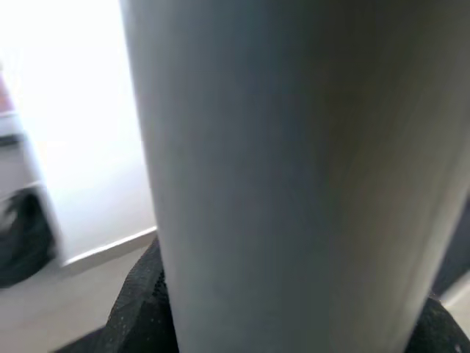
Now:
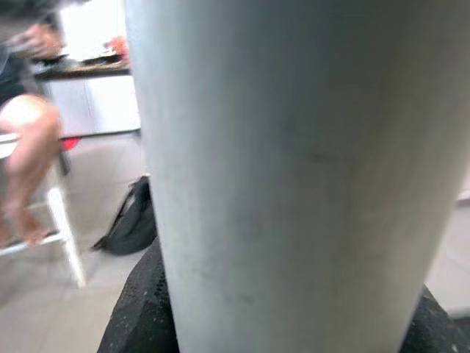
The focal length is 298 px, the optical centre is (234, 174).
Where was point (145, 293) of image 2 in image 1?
on the gripper
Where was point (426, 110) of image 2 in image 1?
out of view
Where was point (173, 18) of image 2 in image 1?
out of view
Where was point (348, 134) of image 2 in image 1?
out of view
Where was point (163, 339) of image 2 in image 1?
on the gripper
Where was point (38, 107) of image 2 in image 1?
out of view
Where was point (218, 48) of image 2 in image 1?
out of view
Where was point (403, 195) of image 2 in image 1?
out of view
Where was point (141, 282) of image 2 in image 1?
on the gripper
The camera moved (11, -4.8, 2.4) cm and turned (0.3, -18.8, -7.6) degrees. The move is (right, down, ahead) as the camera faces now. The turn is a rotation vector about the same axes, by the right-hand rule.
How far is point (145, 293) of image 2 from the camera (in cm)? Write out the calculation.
Same point in image 1: it moves with the camera, so can't triangulate
Depth by eye ≈ 6.4 cm
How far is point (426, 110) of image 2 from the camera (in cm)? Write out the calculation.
Same point in image 1: out of view, so can't triangulate
Depth by eye ≈ 4.5 cm
